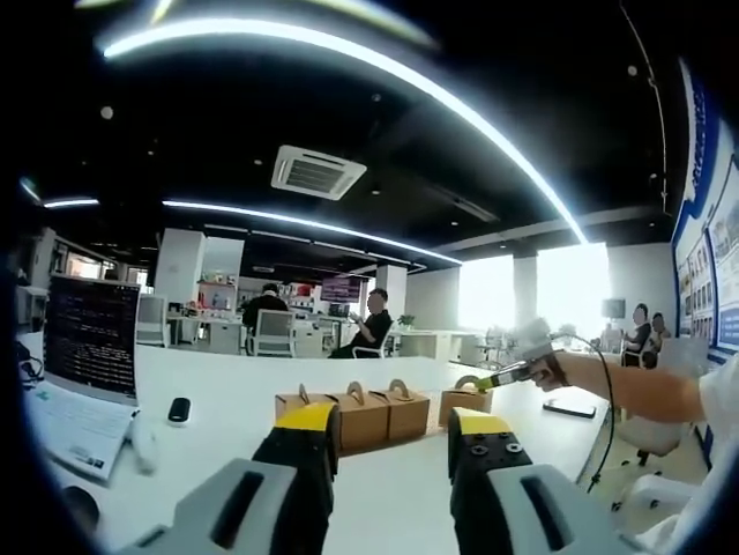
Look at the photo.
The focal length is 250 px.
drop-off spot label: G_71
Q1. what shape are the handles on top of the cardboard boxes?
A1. rounded arches

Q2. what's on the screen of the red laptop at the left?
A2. the laptop isn't red, it's light grey; its screen shows lines of text

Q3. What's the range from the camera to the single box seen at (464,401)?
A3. 46cm.

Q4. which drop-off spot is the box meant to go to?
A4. the box should go to G_71.

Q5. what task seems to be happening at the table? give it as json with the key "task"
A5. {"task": "handling small cardboard boxes with grippers"}

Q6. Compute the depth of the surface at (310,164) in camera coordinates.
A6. 212cm.

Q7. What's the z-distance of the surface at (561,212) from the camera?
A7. 245cm.

